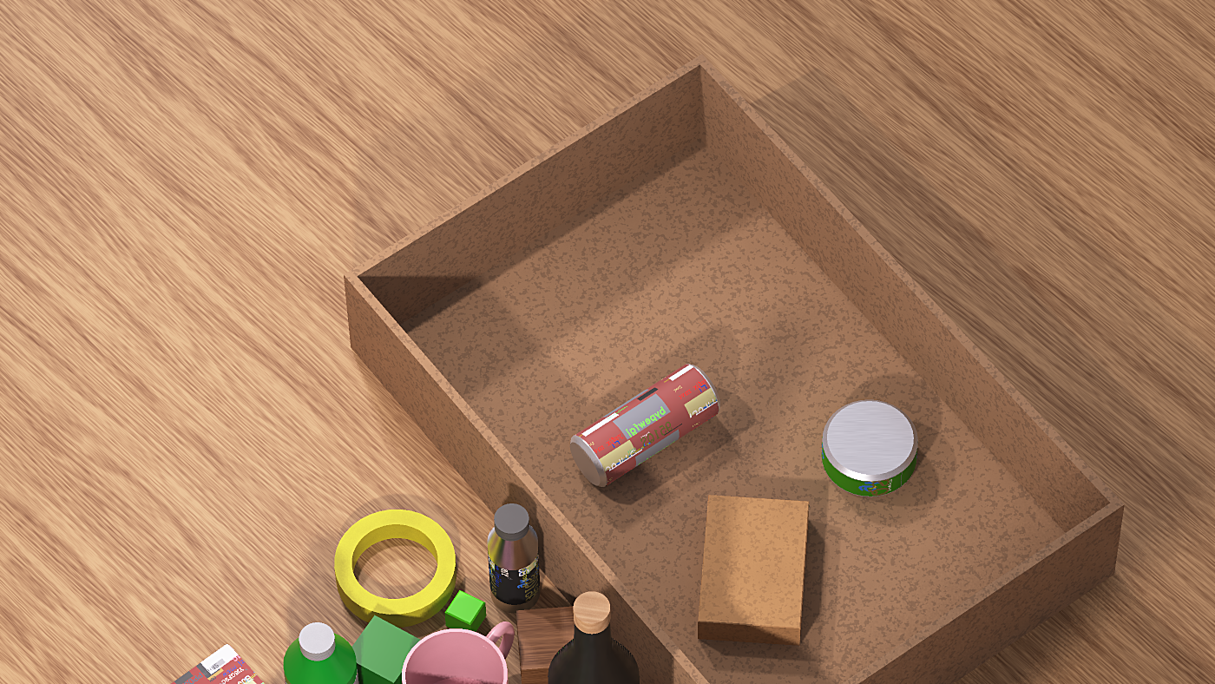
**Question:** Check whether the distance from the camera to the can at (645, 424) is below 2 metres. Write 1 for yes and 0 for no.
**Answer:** 0

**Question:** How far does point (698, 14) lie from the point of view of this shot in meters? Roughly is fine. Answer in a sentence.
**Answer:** The depth of point (698, 14) is 4.8 metres.

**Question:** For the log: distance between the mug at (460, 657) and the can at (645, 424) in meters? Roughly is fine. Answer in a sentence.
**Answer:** A string stretched from the mug at (460, 657) to the can at (645, 424) would measure 0.3 metres.

